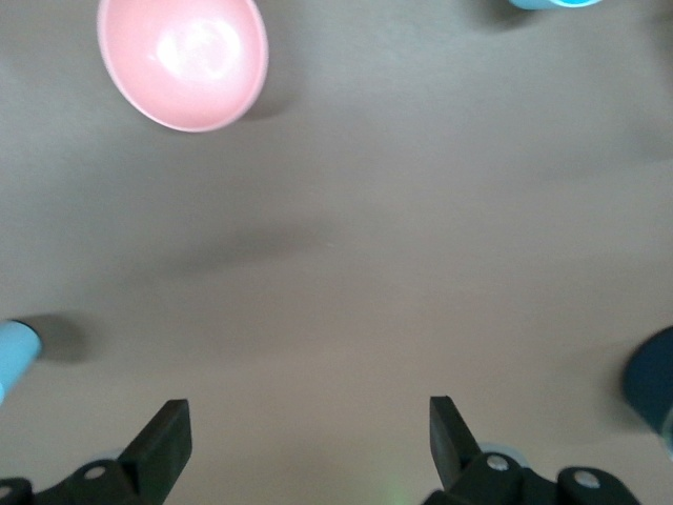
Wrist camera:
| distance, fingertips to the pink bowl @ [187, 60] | 34.5 centimeters |
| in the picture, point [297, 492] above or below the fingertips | below |
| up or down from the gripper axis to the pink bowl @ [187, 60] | up |
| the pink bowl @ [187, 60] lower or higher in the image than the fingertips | higher |
